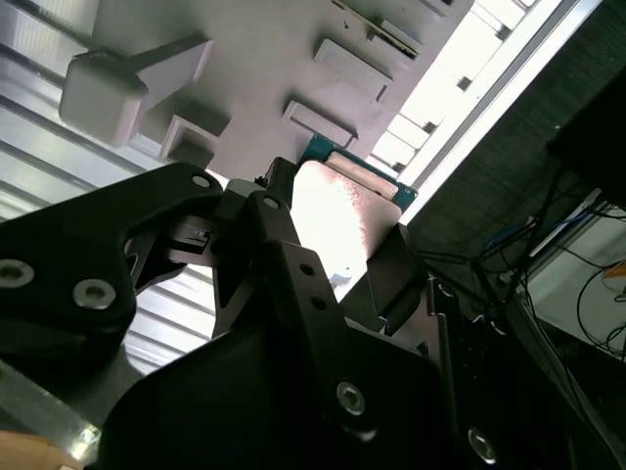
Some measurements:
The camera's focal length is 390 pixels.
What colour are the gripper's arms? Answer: The gripper's arms are black.
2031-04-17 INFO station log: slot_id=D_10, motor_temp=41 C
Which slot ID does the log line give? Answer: The log line gives the slot ID D_10.
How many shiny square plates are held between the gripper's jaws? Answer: There is one shiny square plate held between the jaws.
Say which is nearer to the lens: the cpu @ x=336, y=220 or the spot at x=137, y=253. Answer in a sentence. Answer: The spot at x=137, y=253 sits closer.
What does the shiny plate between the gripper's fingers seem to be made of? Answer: It seems to be made of metal.
